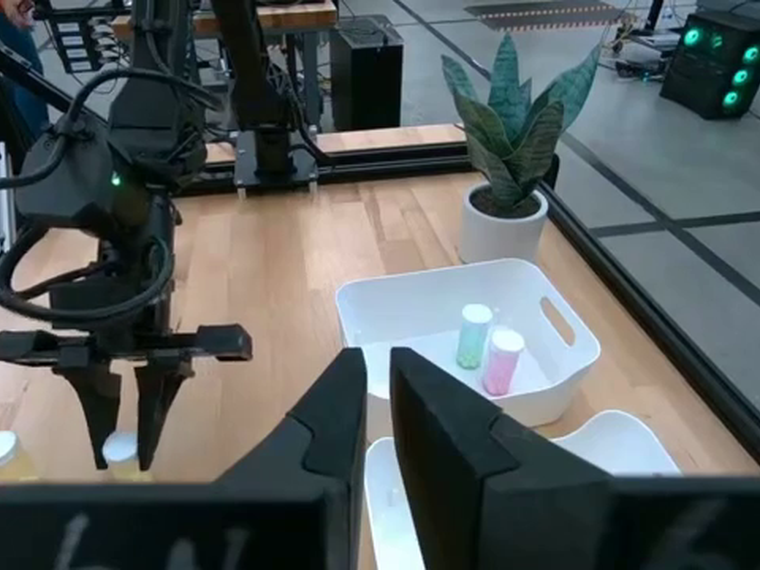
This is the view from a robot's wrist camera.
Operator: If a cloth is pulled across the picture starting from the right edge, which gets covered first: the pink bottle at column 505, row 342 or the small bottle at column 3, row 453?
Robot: The pink bottle.
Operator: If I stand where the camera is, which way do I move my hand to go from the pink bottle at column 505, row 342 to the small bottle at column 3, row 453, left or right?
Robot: Left.
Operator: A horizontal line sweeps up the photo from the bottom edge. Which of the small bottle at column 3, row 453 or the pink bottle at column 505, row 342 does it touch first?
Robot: The small bottle.
